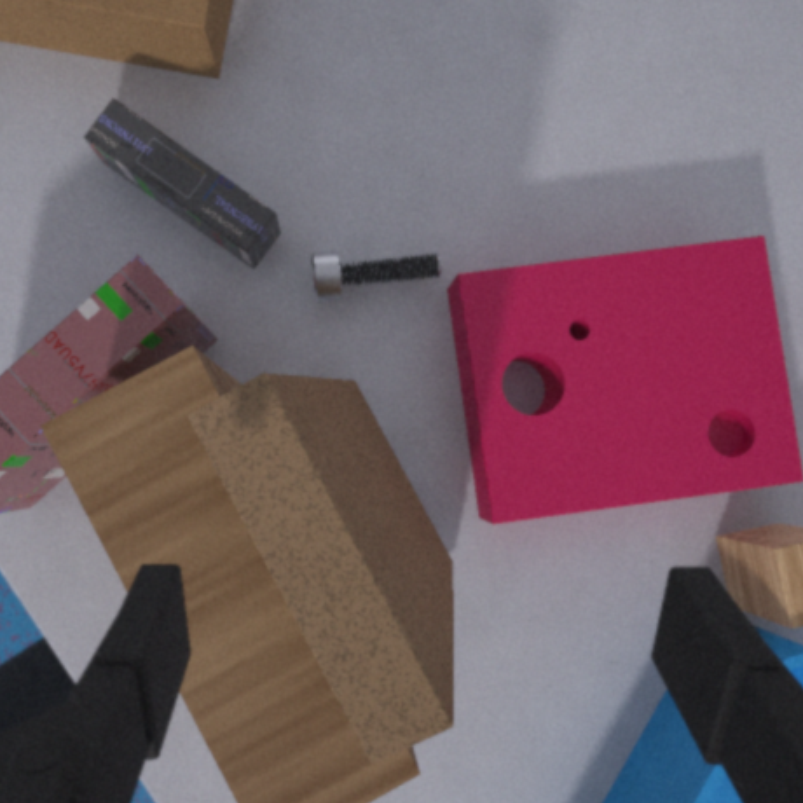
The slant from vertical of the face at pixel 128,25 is 0 degrees.
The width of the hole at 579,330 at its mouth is 0.3 inches.
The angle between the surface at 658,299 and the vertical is 90 degrees.
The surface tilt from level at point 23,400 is 0 degrees.
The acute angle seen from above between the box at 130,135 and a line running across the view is 35 degrees.
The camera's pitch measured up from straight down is 7 degrees.
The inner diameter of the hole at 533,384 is 0.9 inches.
